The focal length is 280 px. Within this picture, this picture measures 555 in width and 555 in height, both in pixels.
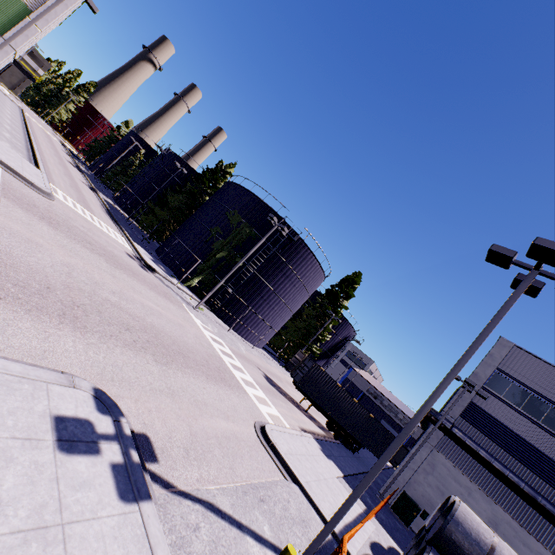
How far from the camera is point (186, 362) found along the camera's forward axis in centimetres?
1210

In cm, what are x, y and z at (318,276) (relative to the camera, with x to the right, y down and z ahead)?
(503, -16, 3388)

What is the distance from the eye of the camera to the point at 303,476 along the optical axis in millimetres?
11008

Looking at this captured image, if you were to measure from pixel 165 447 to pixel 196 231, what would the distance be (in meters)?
26.3

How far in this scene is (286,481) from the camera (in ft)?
33.0

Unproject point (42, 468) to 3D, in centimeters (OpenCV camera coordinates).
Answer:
(-327, 266, 386)

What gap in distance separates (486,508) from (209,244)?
97.9ft

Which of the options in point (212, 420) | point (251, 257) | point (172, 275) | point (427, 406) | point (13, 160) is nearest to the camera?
point (427, 406)

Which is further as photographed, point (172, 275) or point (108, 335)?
point (172, 275)

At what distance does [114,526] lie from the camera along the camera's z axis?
3.97 m

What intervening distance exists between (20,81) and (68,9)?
6500 centimetres

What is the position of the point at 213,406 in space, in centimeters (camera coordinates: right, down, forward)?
(-244, 492, 1060)

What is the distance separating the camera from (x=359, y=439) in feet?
79.4

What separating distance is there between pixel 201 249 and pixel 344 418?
69.4 feet

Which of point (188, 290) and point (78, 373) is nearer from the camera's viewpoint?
point (78, 373)

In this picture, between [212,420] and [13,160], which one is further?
[13,160]

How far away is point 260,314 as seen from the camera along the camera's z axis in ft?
100

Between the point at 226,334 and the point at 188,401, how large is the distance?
1552cm

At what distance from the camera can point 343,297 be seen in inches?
1667

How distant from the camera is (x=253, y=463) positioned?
9352 mm

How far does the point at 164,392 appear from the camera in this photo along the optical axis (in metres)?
8.62

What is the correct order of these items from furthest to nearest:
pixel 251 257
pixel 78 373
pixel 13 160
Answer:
pixel 251 257 > pixel 13 160 > pixel 78 373

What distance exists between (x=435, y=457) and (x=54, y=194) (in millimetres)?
31857
